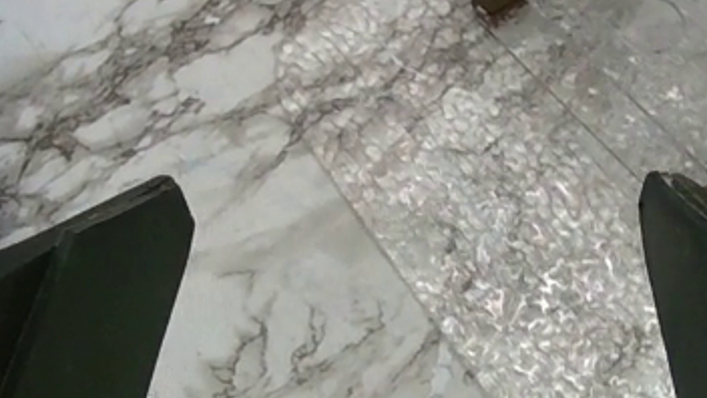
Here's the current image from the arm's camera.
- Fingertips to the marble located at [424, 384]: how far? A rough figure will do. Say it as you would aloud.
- nine inches
